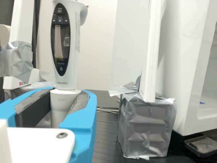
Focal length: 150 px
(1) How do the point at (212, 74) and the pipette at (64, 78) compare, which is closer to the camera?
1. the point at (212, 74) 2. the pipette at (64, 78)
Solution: 2. the pipette at (64, 78)
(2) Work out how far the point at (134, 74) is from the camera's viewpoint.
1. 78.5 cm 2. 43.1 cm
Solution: 2. 43.1 cm
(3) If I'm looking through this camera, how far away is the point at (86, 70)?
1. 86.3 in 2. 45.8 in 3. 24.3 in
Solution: 2. 45.8 in
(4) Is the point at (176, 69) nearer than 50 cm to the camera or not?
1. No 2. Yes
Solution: 2. Yes
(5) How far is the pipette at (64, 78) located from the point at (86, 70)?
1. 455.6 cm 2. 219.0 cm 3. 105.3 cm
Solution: 3. 105.3 cm
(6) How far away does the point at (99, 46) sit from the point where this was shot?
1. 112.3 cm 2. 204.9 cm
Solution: 1. 112.3 cm
